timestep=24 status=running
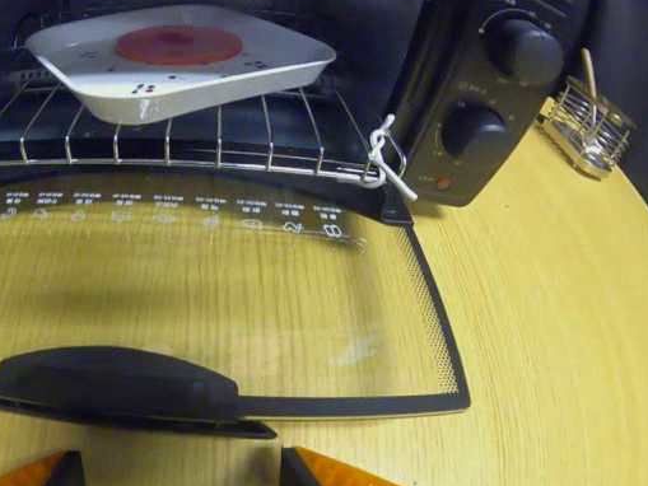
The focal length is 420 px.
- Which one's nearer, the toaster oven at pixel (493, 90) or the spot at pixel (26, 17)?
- the toaster oven at pixel (493, 90)
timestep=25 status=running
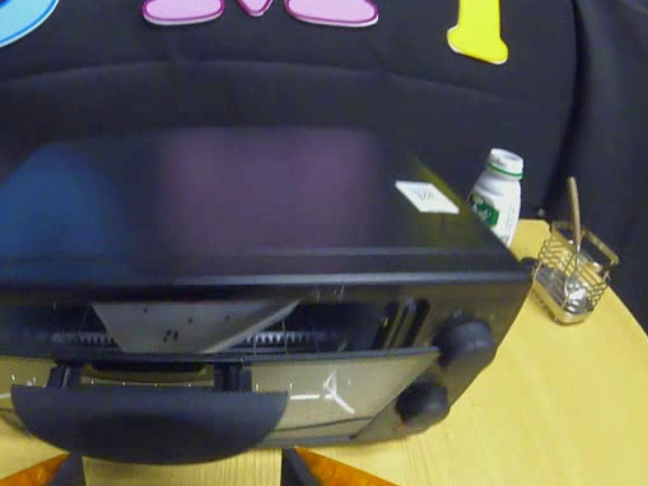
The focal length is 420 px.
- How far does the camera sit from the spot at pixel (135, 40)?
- 0.528 metres
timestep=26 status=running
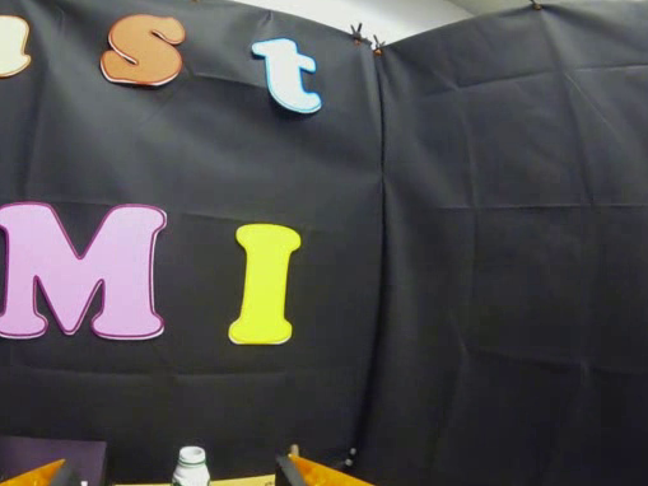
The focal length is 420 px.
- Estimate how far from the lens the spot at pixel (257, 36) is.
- 1.078 metres
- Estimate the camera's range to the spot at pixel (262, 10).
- 1.115 metres
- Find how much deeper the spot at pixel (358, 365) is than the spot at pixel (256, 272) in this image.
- 0.146 metres
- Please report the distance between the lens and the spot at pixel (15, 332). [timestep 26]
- 0.628 metres
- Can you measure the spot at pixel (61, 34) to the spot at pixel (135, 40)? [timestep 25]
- 0.117 metres
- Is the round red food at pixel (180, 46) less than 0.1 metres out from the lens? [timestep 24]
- no
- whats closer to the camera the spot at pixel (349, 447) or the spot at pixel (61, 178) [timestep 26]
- the spot at pixel (61, 178)
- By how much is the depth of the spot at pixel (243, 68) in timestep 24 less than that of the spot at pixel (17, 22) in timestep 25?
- 0.226 metres
